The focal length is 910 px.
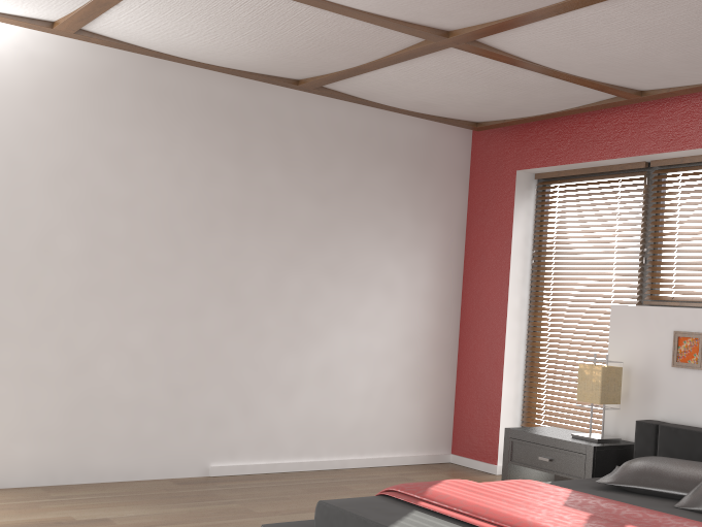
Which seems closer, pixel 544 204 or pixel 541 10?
pixel 541 10

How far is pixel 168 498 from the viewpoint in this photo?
16.1 feet

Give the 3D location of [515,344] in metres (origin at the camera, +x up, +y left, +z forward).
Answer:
(-0.57, -1.15, 6.29)

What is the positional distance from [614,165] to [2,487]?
404 centimetres

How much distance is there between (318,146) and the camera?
6.00 m

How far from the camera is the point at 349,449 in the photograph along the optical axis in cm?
613

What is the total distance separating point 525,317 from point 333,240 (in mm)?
1458

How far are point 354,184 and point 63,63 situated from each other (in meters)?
1.97

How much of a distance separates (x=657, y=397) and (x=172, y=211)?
2.99 m

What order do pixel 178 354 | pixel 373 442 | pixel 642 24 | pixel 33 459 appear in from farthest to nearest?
pixel 373 442 > pixel 178 354 > pixel 33 459 > pixel 642 24

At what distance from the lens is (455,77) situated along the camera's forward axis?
4908 mm

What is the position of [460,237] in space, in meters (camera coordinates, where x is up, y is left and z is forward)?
(0.19, -0.80, 6.66)

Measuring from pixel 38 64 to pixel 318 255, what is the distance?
6.58 feet

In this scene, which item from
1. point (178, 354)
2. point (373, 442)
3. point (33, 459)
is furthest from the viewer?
point (373, 442)

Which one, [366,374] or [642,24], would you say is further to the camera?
[366,374]

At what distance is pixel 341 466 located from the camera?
607 cm

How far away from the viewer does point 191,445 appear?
551 centimetres

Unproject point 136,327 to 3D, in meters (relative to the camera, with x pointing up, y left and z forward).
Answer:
(-0.37, 1.23, 5.33)

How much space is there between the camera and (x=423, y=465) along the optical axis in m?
6.39

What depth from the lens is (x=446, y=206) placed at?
6588 millimetres

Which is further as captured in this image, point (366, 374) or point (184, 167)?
point (366, 374)

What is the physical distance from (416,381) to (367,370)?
17.2 inches

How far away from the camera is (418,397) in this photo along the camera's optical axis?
6444mm
